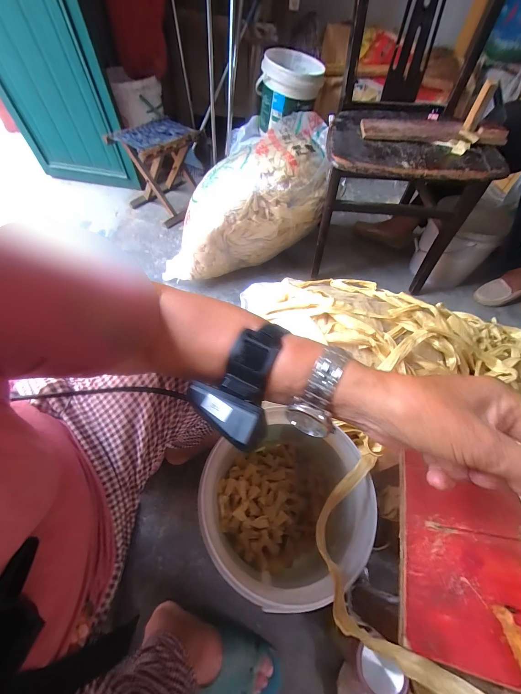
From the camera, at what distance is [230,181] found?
0.87 meters

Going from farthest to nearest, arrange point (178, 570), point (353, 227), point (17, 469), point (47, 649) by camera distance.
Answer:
point (353, 227) → point (178, 570) → point (47, 649) → point (17, 469)

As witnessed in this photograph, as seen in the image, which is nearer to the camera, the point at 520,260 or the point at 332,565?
the point at 332,565

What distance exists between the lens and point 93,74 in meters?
1.00

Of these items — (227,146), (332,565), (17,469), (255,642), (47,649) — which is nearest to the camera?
(17,469)

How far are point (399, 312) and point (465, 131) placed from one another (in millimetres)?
600

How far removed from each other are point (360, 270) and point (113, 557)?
111.1 cm

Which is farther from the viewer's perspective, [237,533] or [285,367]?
[237,533]

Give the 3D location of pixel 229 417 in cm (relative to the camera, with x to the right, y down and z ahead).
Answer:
(-2.4, 5.5, 20.8)

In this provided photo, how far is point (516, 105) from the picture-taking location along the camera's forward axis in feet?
2.78

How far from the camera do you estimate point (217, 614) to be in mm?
515

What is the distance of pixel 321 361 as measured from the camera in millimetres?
195

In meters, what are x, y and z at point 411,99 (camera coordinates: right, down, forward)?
(0.529, -0.869, 0.950)

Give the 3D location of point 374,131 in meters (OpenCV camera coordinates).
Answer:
(0.324, -0.614, 0.770)

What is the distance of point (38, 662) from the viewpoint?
0.671 feet

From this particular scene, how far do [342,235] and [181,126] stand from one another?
2.689ft

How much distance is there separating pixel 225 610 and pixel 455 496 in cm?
52.8

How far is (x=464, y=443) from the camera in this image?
0.15 meters

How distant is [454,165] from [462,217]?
190mm

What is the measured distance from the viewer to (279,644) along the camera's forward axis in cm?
50.0

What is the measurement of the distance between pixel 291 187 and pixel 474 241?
0.61 meters

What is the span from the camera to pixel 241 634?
49.2 cm

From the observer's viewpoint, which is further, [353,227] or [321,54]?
[321,54]
